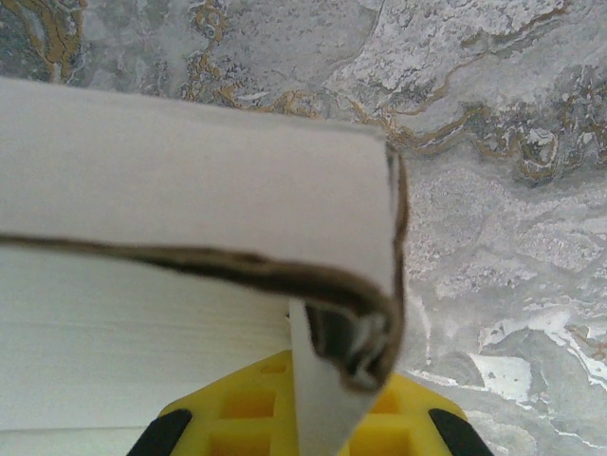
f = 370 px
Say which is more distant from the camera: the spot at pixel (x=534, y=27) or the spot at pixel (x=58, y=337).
spot at pixel (x=534, y=27)

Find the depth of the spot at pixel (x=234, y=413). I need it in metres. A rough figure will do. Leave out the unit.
0.07

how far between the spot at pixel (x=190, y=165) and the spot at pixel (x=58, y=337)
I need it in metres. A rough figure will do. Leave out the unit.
0.08

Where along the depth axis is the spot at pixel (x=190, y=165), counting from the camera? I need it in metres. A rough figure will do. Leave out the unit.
0.11

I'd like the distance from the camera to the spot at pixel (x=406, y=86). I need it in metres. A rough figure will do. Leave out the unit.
0.14

